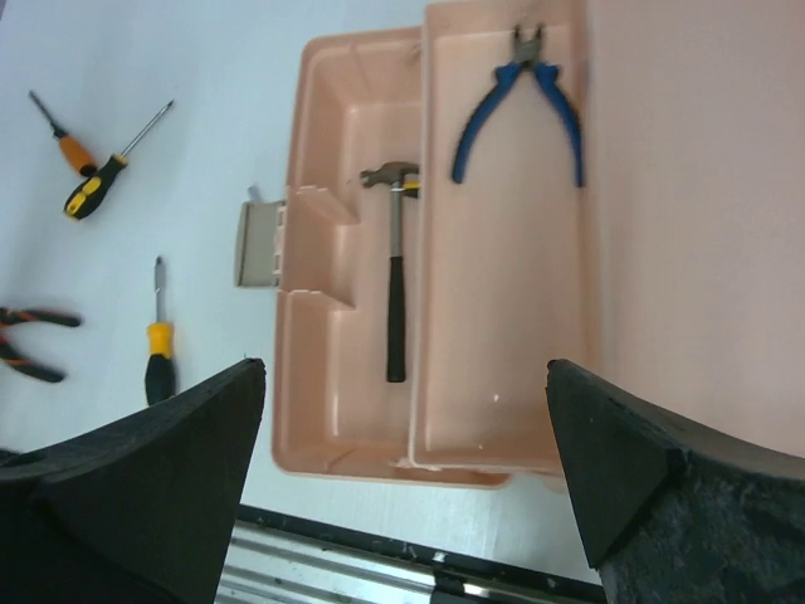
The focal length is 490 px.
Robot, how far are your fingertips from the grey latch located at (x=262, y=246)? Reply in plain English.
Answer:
My estimate: 36.7cm.
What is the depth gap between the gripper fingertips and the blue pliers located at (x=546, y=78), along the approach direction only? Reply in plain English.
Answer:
Estimated 31.8cm.
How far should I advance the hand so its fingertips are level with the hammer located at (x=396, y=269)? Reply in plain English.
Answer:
Close to 29.1cm.
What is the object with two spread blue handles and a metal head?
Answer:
A pair of pliers
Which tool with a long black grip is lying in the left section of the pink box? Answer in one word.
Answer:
Hammer
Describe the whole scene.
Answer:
An open pale pink toolbox sits on a white surface, with a hammer in its left section and blue-handled pliers in the section beside it. Three screwdrivers and a second pair of pliers lie on the surface to the left of the box. Two dark gripper fingers reach in from the bottom of the view.
